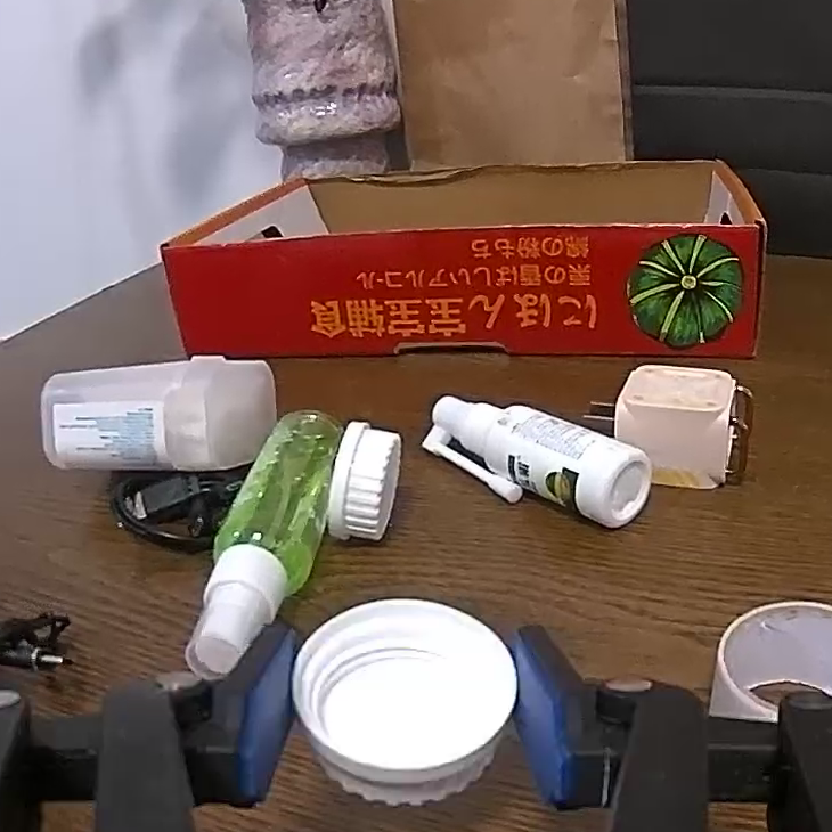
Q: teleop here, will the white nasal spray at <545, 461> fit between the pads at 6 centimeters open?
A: yes
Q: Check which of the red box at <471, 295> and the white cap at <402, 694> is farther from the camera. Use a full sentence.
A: Measured from the camera, the farther of the red box at <471, 295> and the white cap at <402, 694> is the red box.
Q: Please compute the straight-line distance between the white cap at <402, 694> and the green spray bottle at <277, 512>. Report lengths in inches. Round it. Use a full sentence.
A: The real-world distance between the white cap at <402, 694> and the green spray bottle at <277, 512> is approximately 6 inches.
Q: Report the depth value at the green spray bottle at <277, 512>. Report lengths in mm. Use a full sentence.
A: The camera is separated from the green spray bottle at <277, 512> by 271 millimeters.
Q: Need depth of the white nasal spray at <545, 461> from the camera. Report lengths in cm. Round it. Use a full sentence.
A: From the lens, the white nasal spray at <545, 461> is about 29 centimeters away.
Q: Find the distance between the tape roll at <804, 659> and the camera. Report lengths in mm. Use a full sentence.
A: The estimated depth of the tape roll at <804, 659> from the camera is 200 millimeters.
